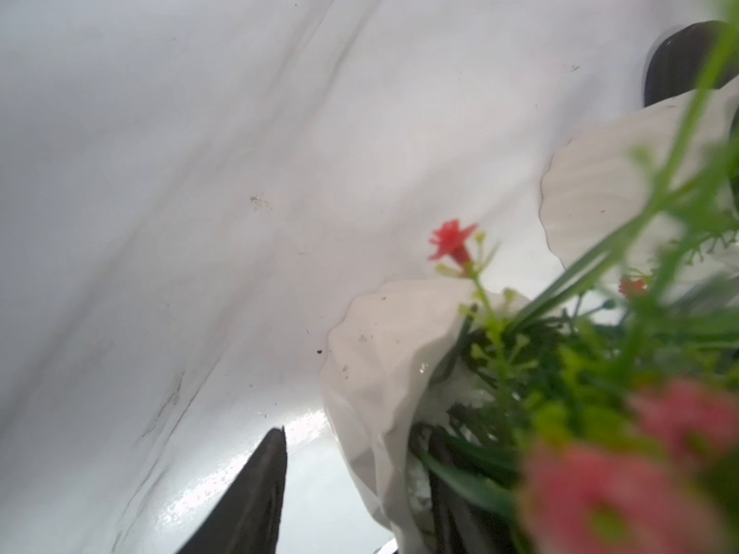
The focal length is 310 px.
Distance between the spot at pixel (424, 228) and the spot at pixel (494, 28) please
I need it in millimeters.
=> Roughly 123 millimeters.
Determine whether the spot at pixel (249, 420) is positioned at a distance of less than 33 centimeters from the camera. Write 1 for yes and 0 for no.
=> 1
